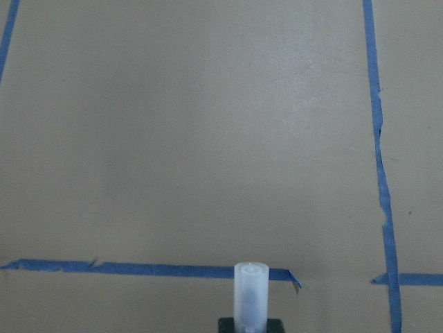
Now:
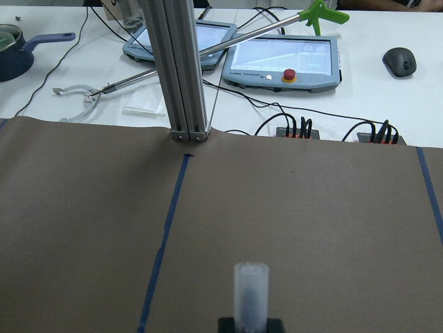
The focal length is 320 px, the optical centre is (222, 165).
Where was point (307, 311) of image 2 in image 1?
[183, 159]
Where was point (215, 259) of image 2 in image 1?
[67, 107]
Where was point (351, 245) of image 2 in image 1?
[249, 72]
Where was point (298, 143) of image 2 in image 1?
out of view
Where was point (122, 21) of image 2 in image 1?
out of view
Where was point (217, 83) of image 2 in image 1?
out of view
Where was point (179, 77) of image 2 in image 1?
out of view
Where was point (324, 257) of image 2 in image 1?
[212, 90]
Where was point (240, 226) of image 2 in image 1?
[101, 61]
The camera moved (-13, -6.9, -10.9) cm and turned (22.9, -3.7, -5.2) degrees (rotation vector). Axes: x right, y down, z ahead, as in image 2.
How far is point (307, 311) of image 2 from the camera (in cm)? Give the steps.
Same point in image 1: (183, 159)
Lens distortion: small
With the camera's turn undone = (183, 159) rotated by (-22.9, 3.7, 5.2) degrees = (197, 290)
Parallax in x = 197 - 307 = -110 px
Pixels from centre = 197 - 222 = -25 px
Depth = (focal length * move right - pixels from centre * move ahead) / parallax = (320 * (-13) - (-25) * (-10.9)) / (-110) = (-4160 - 272.5) / (-110) = -4432.5 / (-110) = 40.3 cm
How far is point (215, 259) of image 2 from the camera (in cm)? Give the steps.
Same point in image 1: (67, 107)
Lens distortion: small
With the camera's turn undone = (67, 107) rotated by (-22.9, 3.7, 5.2) degrees = (92, 224)
Parallax in x = 92 - 215 = -123 px
Pixels from centre = 92 - 222 = -130 px
Depth = (focal length * move right - pixels from centre * move ahead) / parallax = (320 * (-13) - (-130) * (-10.9)) / (-123) = (-4160 - 1417) / (-123) = -5577 / (-123) = 45.3 cm
